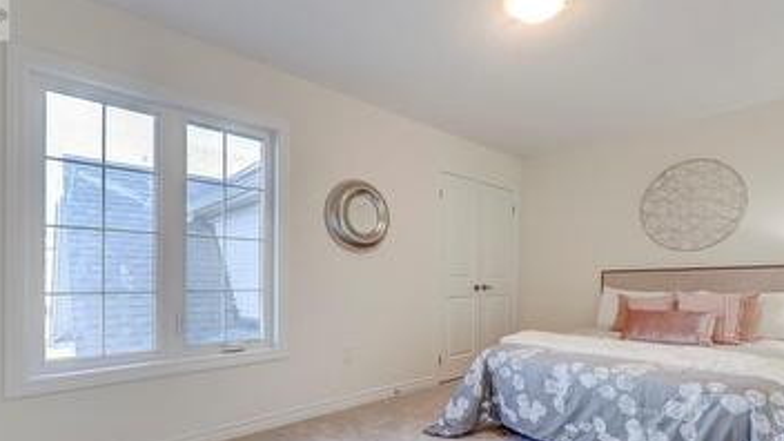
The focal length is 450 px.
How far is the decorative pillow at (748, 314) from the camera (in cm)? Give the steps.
Endpoints: (749, 294), (749, 342)
Physical span ~ 34.7 cm
Apparent span = 342 - 294 = 48 px
Depth = focal length * physical span / apparent span = 450 * 34.7 / 48 = 325.3 cm
